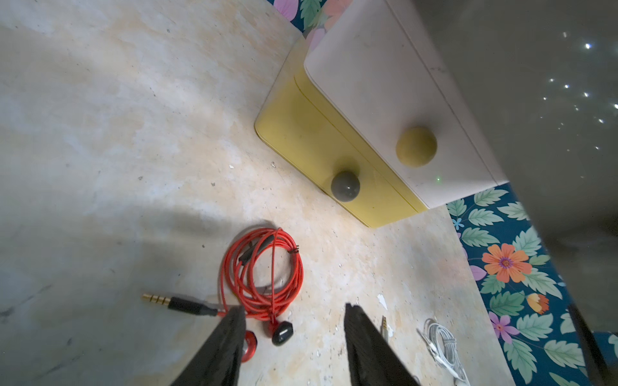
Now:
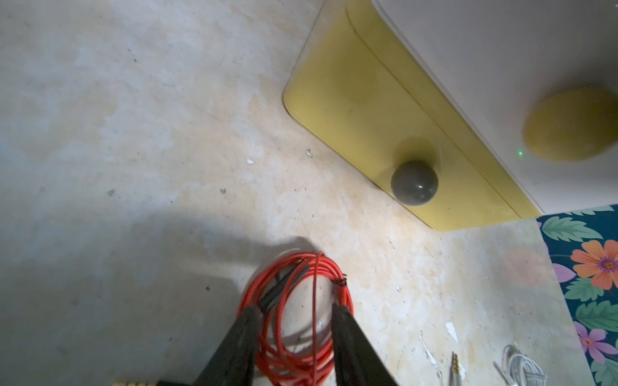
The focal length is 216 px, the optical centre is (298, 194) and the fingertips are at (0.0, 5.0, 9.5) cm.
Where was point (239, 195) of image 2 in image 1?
[224, 188]
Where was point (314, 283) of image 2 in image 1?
[276, 250]
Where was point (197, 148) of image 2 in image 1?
[195, 155]
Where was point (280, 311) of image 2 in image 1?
[252, 266]
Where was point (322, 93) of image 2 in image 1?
[282, 124]
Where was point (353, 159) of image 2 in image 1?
[305, 171]
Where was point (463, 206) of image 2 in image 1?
[382, 204]
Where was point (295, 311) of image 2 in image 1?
[263, 269]
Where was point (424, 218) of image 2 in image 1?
[359, 216]
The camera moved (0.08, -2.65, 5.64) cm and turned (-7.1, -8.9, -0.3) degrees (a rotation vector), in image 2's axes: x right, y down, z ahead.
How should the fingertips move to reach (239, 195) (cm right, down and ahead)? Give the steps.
Match in image 1: (224, 188)
Lens distortion: small
Corrected for the turn = (224, 188) rotated by (7.1, 8.9, 0.3) degrees = (259, 161)
Shift in y = 161 − 195 = -34 px
Pixels from centre = 161 − 194 = -33 px
Depth = (focal length × move down − pixels from centre × move ahead) ÷ shift = (216 × (-2.65) − (-33) × 5.64) ÷ (-34) = (-572.4 − (-186.12)) ÷ (-34) = -386.28 ÷ (-34) = 11.4 cm
Right of the camera = (x − centre x) × depth ÷ focal length = (239 − 298) × 11.4 ÷ 216 = -3.1 cm
Down from the camera = (y − centre y) × depth ÷ focal length = (195 − 194) × 11.4 ÷ 216 = 0.1 cm
Offset = (right, down, depth) − fingertips = (-3.1, 0.1, 11.4) − (0.0, 5.0, 9.5) = (-3.1, -4.9, 1.9) cm
Between the fingers? no
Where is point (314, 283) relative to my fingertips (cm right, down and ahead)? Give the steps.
Match in image 1: (276, 250)
Lens distortion: small
Corrected for the turn = (276, 250) rotated by (7.1, 8.9, 0.3) degrees = (310, 222)
Shift in y = 222 − 283 = -61 px
Pixels from centre = 222 − 194 = 28 px
Depth = (focal length × move down − pixels from centre × move ahead) ÷ shift = (216 × (-2.65) − 28 × 5.64) ÷ (-61) = (-572.4 − 157.92) ÷ (-61) = -730.32 ÷ (-61) = 12.0 cm
Right of the camera ≈ 0.9 cm
Down from the camera ≈ 4.6 cm
Offset = (right, down, depth) − fingertips = (0.9, 4.6, 12.0) − (0.0, 5.0, 9.5) = (0.9, -0.4, 2.5) cm
Between the fingers? no
